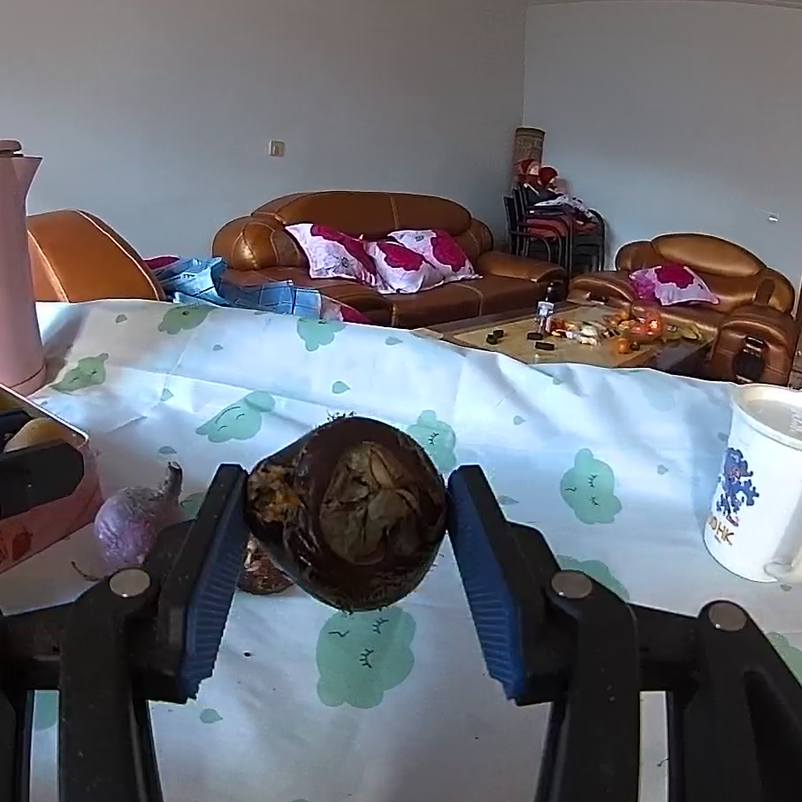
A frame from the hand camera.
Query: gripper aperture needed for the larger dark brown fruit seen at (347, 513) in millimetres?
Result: 39
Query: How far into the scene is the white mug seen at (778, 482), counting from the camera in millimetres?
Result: 213
